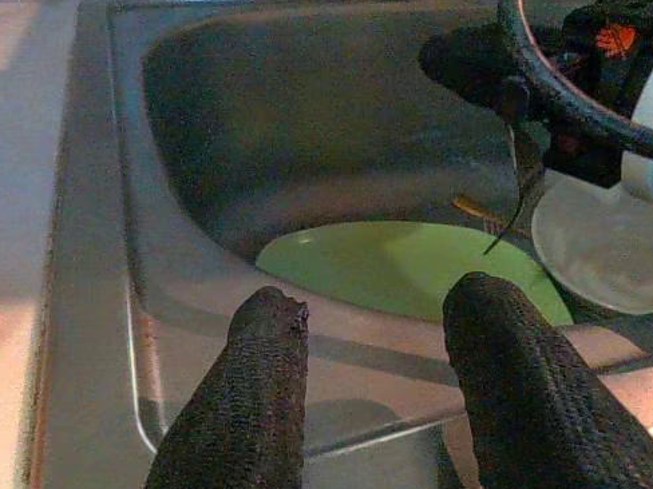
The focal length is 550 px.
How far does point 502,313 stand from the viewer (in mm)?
84

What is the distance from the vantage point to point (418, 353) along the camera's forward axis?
12.2 cm

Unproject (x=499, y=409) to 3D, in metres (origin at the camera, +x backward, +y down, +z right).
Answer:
(-0.074, 0.023, 0.024)

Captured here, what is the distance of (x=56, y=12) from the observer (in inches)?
14.25

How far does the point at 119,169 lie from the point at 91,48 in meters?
0.14

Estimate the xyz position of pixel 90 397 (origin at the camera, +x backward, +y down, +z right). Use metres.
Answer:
(-0.110, 0.032, -0.049)

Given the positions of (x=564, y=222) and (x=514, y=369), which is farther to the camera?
(x=564, y=222)

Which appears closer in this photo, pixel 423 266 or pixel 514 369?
pixel 514 369

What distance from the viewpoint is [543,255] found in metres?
0.42

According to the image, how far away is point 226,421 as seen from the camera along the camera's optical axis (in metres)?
0.07

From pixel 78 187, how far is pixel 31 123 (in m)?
0.07

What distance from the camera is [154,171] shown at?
0.635 ft

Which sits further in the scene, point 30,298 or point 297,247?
point 297,247

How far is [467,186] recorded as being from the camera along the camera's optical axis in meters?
0.52

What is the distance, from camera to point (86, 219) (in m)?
0.16

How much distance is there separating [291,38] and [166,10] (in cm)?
9.1

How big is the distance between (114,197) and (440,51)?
0.14 meters
